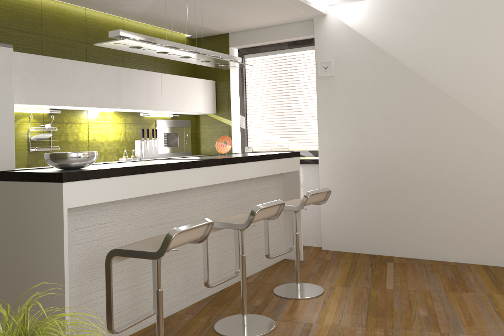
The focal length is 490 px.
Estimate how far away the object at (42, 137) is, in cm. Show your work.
Edge pixels: (30, 139), (52, 135)
Actual size ≈ 20.1 cm
Size in the image = √((52 − 30)² + (139 − 135)²) = 22 px
Depth = focal length × actual size / size in the image = 490 × 20.1 / 22 = 447.7 cm
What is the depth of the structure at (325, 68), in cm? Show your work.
Edge pixels: (326, 61), (326, 76)
Actual size ≈ 17.4 cm
Size in the image = 76 − 61 = 15 px
Depth = focal length × actual size / size in the image = 490 × 17.4 / 15 = 568.4 cm
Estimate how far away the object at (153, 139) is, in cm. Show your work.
Edge pixels: (152, 129), (153, 149)
Actual size ≈ 23.2 cm
Size in the image = √((153 − 152)² + (149 − 129)²) = 20 px
Depth = focal length × actual size / size in the image = 490 × 23.2 / 20 = 568.4 cm
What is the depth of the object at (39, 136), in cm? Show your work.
Edge pixels: (30, 138), (52, 135)
Actual size ≈ 19.7 cm
Size in the image = √((52 − 30)² + (138 − 135)²) = 22 px
Depth = focal length × actual size / size in the image = 490 × 19.7 / 22 = 438.8 cm
